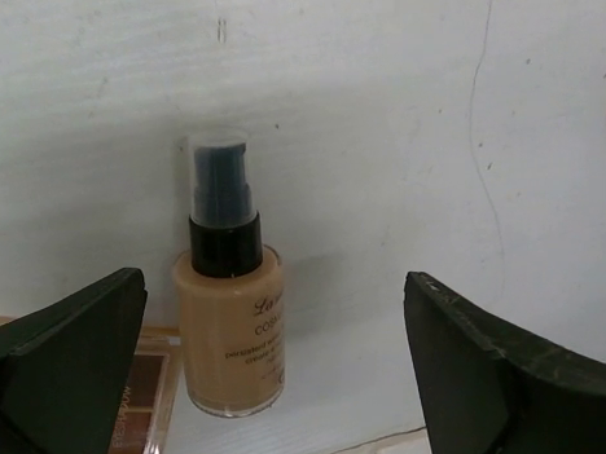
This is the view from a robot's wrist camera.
From the viewpoint of this photo, the spot at (x=352, y=369) is 227 mm away.
Looking through the camera, the spot at (x=82, y=220) is about 165 mm away.
The distance of the spot at (x=171, y=439) from the spot at (x=254, y=113) is about 142 mm.
